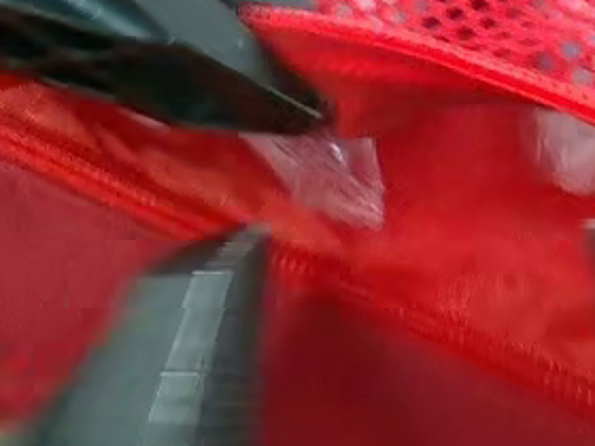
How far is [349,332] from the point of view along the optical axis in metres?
0.13

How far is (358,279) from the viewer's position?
0.13m

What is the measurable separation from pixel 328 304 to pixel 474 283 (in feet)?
0.08

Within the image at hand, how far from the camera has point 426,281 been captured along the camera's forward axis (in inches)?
5.01

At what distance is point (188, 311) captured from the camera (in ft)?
0.25

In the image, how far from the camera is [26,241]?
134 millimetres

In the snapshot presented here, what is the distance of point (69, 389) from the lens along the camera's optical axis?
6.9 cm

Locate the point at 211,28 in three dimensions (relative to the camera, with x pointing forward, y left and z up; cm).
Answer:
(10.9, 1.1, 2.6)

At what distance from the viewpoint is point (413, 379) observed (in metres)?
0.13

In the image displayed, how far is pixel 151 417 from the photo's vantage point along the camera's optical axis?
65mm

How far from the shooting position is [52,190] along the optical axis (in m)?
0.14

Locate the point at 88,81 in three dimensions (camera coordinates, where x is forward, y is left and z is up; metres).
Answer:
(0.128, 0.032, 0.022)

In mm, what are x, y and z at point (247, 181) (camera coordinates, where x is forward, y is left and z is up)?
(129, 8, 7)
